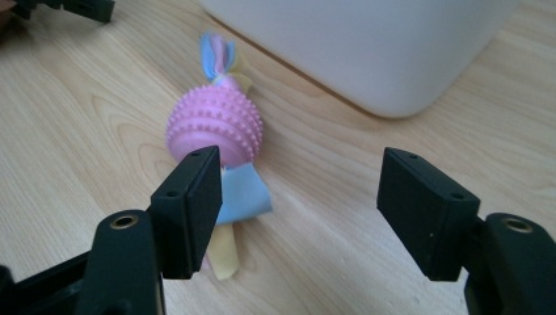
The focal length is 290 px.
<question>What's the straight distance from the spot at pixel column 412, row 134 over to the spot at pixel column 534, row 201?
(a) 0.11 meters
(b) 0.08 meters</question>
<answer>(b)</answer>
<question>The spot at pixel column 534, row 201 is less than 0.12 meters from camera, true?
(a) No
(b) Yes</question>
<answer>(a)</answer>
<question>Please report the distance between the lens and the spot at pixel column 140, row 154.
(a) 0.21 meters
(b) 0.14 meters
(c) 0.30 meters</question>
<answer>(a)</answer>
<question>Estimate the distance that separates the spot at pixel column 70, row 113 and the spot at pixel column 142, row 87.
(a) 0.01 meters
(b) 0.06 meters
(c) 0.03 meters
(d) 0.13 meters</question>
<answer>(b)</answer>
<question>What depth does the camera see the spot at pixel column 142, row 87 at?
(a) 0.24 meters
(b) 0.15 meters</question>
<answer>(a)</answer>
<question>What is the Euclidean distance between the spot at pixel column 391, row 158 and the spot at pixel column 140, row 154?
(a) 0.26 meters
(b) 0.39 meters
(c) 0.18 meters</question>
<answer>(c)</answer>
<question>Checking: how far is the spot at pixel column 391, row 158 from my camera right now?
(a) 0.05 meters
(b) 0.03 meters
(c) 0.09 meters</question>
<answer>(c)</answer>
